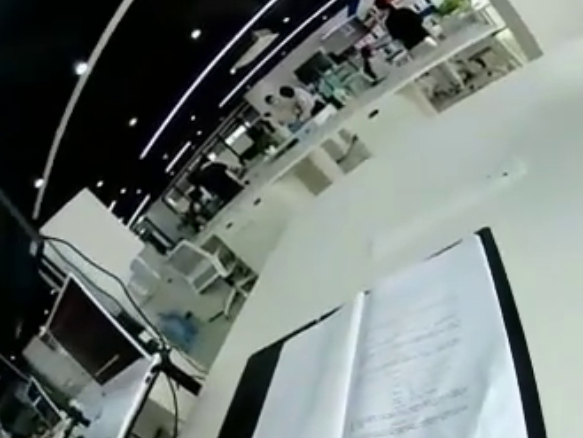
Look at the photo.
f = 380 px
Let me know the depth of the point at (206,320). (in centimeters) 385.2 centimeters
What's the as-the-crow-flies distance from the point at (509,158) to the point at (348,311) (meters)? 0.364 meters
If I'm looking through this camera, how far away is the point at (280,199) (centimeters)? 288.5 centimeters
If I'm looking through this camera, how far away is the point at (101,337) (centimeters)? 70.2 centimeters
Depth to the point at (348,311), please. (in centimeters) 52.2 centimeters
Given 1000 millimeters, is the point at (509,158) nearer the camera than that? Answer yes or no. yes
